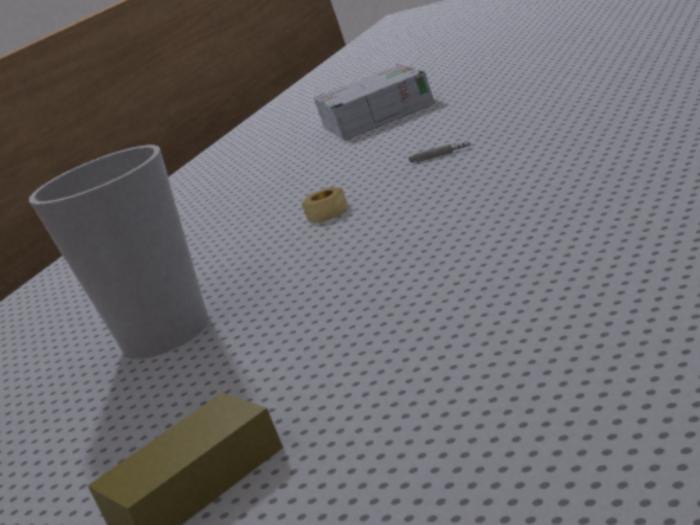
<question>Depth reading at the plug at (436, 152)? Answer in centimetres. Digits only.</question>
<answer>73.7</answer>
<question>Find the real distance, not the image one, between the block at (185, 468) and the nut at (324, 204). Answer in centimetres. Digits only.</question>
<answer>30.6</answer>
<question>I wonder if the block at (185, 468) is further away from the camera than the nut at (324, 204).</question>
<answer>no</answer>
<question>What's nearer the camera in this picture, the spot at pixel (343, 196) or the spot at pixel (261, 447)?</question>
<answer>spot at pixel (261, 447)</answer>
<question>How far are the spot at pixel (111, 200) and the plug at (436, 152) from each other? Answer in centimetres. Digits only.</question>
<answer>27.5</answer>
